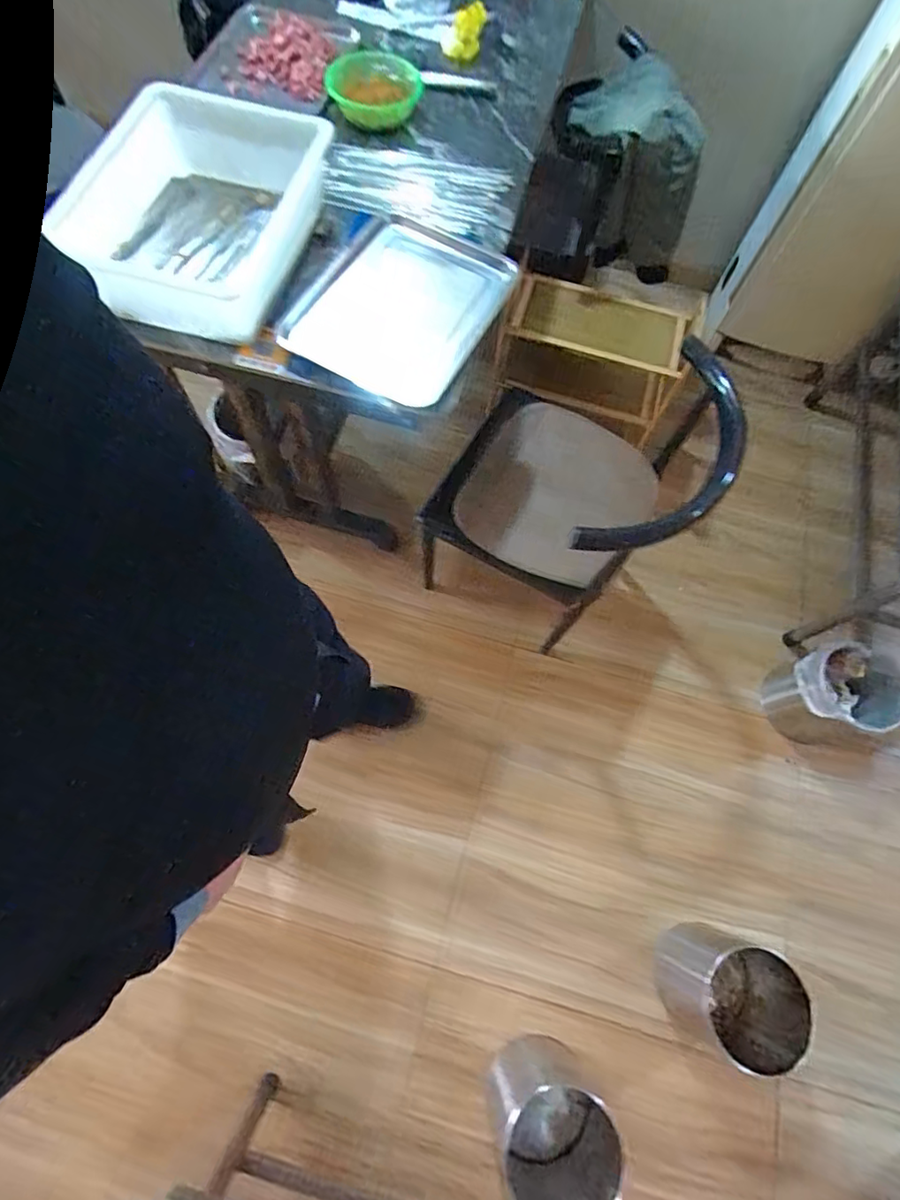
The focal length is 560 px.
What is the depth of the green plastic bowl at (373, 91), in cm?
111.0
